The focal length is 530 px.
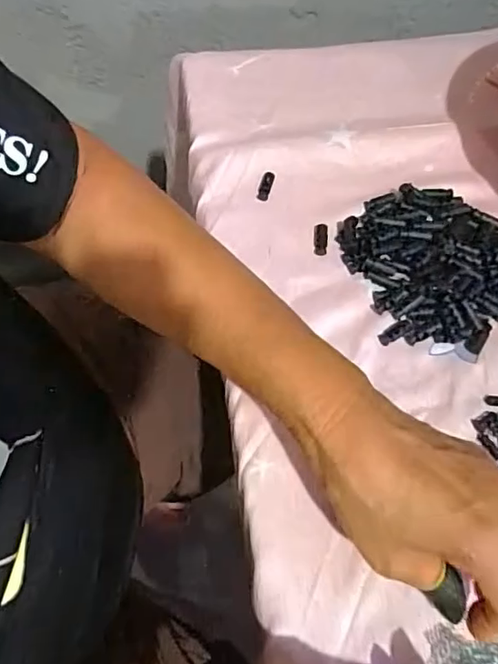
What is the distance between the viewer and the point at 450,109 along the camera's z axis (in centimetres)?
48.1

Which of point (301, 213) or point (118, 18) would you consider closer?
point (301, 213)

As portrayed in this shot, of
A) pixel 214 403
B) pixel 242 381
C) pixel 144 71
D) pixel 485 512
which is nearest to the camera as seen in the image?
pixel 485 512

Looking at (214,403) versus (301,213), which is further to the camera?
(214,403)

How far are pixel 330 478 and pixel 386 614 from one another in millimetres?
102

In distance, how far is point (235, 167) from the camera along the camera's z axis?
1.411 feet

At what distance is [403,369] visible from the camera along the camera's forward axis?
0.37 metres

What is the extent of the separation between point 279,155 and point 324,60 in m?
0.13

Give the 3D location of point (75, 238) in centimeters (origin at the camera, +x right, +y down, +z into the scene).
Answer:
(-10.3, -5.6, 31.0)

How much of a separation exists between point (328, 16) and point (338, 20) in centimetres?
1.6

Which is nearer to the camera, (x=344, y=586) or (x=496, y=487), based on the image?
(x=496, y=487)

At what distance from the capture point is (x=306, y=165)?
1.427ft

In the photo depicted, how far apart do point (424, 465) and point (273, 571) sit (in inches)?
4.44

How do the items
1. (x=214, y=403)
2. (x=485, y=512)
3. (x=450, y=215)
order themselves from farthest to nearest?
(x=214, y=403)
(x=450, y=215)
(x=485, y=512)

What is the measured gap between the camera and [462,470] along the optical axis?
10.25 inches

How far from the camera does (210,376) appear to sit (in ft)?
1.83

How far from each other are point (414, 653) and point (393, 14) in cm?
79.0

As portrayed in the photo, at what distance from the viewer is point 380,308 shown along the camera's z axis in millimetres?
383

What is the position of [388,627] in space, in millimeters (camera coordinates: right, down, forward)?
(76, 158, 307)

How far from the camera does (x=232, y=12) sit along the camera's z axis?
0.73m

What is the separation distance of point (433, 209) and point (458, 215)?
0.064 ft

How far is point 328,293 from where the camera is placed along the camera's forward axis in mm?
390

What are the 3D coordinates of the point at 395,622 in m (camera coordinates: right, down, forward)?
(0.080, 0.156, 0.307)
